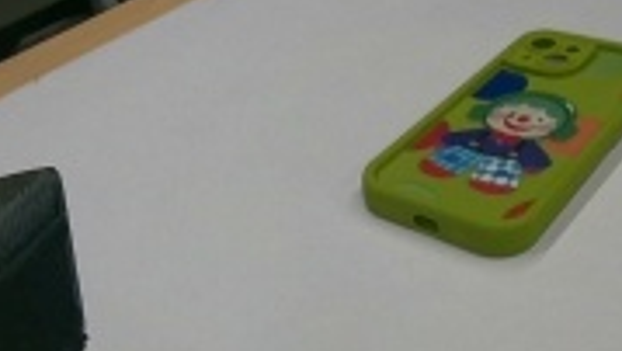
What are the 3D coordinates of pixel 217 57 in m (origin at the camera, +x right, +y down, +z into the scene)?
(-0.053, -0.067, 0.448)

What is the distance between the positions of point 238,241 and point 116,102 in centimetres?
15.4

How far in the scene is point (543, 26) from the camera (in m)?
0.41

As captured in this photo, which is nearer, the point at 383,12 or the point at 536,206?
the point at 536,206

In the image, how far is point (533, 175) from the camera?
0.28m

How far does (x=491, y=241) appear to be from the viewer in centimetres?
26.7

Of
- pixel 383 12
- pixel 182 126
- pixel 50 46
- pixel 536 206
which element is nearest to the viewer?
pixel 536 206

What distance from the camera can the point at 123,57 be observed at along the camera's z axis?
467 mm

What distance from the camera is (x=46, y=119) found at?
1.371 ft

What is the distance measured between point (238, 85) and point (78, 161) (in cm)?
9.4

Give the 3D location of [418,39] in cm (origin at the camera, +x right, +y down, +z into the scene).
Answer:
(6.1, -7.5, 42.7)

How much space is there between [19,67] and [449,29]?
29.0cm

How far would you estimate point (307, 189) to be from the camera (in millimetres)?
324

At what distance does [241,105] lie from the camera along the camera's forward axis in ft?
1.30

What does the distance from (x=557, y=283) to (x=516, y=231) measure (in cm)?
2.4

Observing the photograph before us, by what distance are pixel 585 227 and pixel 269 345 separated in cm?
12.4

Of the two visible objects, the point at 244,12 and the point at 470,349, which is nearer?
the point at 470,349

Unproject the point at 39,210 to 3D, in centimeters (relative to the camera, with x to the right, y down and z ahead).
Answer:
(-3.1, 0.4, 8.9)

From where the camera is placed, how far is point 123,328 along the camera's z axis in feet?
0.89

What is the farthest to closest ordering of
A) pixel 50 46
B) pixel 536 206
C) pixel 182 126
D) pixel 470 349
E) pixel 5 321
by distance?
pixel 50 46 > pixel 182 126 > pixel 536 206 > pixel 470 349 > pixel 5 321

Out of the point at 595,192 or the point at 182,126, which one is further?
the point at 182,126

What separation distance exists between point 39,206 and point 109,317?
200mm

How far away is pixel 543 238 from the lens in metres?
0.27
